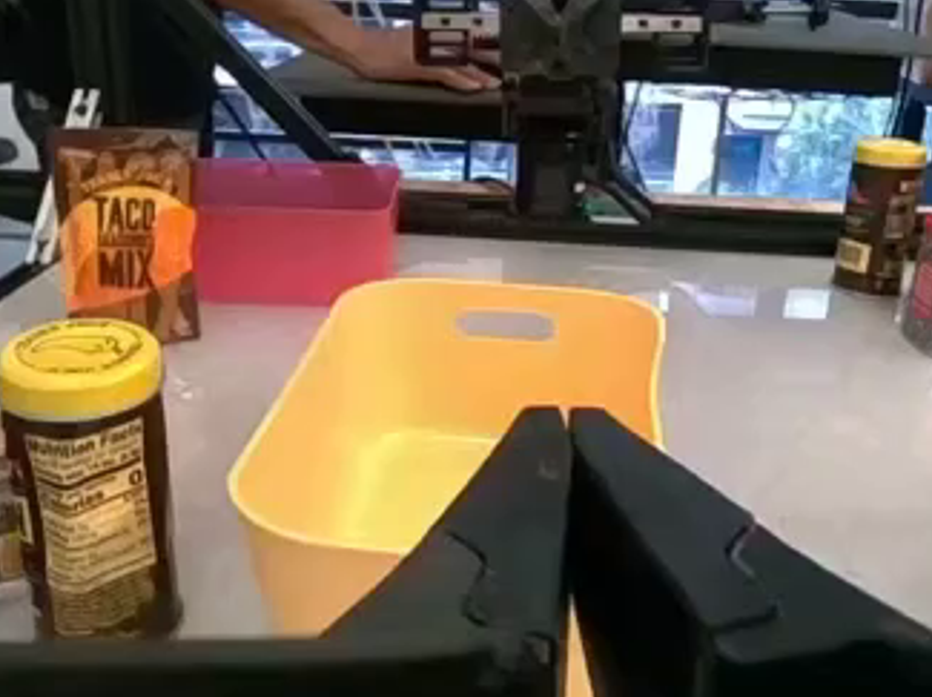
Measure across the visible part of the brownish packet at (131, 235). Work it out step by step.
Physical size ≈ 7.3 cm
Endpoints: (62, 237), (194, 235)
Size in the image = √((194 − 62)² + (237 − 235)²) = 132 px
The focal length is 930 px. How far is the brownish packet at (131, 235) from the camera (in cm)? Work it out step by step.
Distance = focal length × physical size / size in the image = 930 × 7.3 / 132 = 51.4 cm
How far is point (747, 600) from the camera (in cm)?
6.2
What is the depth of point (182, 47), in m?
0.795
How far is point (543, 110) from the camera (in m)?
0.714
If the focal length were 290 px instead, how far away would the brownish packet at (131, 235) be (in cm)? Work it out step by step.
Distance = focal length × physical size / size in the image = 290 × 7.3 / 132 = 16.0 cm
